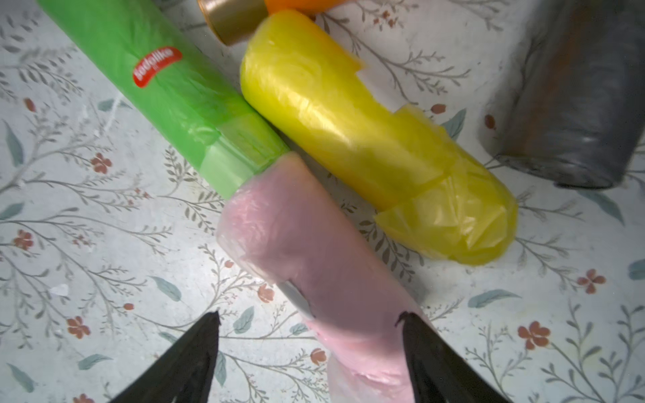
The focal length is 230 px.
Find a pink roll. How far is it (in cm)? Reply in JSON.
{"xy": [287, 235], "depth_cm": 10.4}
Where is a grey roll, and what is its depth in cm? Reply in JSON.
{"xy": [576, 125], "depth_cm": 10.1}
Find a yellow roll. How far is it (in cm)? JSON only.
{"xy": [446, 207], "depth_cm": 9.6}
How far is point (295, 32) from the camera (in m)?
0.10
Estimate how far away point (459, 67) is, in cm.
13.3
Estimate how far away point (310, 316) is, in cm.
10.2
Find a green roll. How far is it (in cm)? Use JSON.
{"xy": [155, 66], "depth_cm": 10.7}
